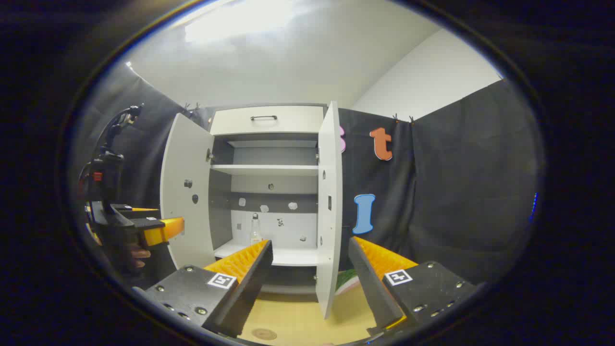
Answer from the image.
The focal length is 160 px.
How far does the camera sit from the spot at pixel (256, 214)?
800 mm
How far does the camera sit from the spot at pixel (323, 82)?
2058 mm
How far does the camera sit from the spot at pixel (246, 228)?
787 mm
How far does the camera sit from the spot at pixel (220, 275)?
65 mm
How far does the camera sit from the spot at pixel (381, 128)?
1041 mm
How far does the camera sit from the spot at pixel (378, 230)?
928 mm
